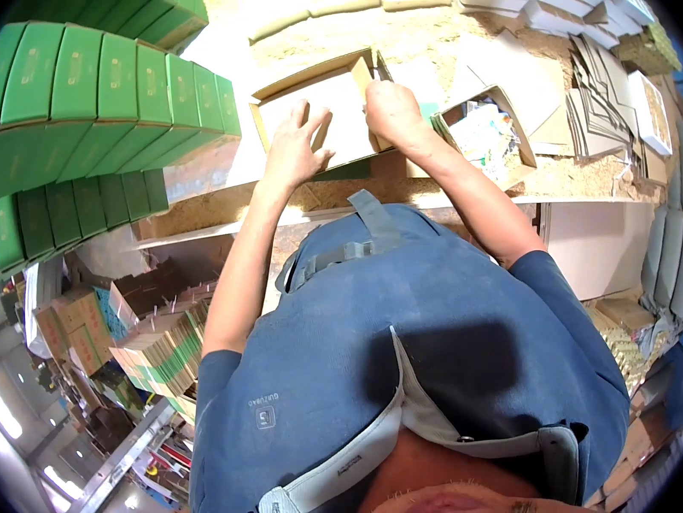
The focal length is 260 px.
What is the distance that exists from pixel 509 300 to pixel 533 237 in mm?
194

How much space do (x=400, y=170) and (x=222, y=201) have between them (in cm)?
61.3

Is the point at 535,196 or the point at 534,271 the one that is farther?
the point at 535,196

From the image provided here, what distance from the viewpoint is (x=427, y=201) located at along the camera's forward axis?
0.667 meters

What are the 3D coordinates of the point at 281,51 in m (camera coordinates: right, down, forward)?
(-0.156, -0.540, 0.524)

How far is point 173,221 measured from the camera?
852mm

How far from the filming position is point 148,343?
0.812m

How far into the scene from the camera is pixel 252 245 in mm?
348

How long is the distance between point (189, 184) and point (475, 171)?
2.502 feet

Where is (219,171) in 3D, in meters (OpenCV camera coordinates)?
(-0.350, -0.245, 0.669)

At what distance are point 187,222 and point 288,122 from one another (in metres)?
0.683

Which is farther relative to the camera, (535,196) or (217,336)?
(535,196)

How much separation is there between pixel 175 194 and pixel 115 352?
865 mm

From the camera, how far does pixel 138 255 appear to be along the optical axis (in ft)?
5.583

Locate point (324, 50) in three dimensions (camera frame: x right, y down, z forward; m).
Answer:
(-0.039, -0.522, 0.512)

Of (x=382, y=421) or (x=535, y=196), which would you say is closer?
(x=382, y=421)

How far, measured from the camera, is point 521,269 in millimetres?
278

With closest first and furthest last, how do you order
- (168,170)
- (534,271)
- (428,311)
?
(428,311), (534,271), (168,170)

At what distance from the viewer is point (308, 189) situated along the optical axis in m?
0.785

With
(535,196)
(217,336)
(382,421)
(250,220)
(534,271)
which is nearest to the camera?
(382,421)

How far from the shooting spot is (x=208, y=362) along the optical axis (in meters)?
0.285

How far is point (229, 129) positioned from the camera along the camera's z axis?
57.0 cm

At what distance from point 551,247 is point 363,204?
4.260 ft
